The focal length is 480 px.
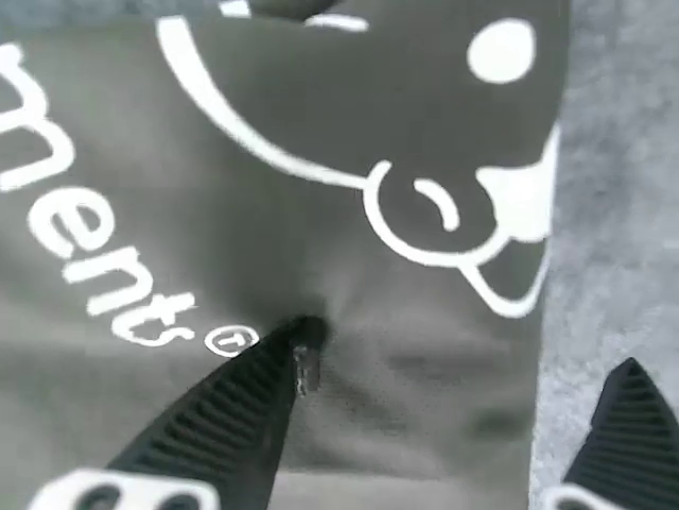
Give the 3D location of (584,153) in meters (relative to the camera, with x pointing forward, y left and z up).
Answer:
(0.107, -0.052, 0.023)

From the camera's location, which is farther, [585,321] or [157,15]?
[585,321]

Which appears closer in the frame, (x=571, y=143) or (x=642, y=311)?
(x=571, y=143)

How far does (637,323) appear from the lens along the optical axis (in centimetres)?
13.6

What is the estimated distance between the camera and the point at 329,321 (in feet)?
0.43

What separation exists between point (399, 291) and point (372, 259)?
0.47 inches

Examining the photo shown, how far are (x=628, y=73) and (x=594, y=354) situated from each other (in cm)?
8.0

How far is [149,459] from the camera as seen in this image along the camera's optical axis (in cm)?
8.1

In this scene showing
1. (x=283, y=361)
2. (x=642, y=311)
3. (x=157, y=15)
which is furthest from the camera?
(x=642, y=311)

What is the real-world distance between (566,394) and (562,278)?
0.148ft

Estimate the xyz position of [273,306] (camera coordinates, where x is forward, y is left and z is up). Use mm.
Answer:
(128, 21, -14)

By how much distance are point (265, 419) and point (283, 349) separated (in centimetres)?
2.3

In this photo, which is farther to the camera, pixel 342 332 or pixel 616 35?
pixel 342 332

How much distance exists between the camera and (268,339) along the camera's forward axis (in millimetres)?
118

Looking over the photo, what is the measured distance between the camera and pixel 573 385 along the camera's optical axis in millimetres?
148

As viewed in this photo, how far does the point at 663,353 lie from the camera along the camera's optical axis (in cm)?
14.3

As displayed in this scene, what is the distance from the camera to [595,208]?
11.5 centimetres

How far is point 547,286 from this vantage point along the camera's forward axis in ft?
0.41

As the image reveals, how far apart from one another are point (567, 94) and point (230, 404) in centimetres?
9.4

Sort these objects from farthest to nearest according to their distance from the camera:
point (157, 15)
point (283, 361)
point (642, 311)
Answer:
point (642, 311)
point (283, 361)
point (157, 15)

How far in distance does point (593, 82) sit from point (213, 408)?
101mm

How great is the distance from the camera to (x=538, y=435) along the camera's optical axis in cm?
16.1

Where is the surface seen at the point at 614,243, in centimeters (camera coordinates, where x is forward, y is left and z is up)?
(12.0, -6.6, 0.3)
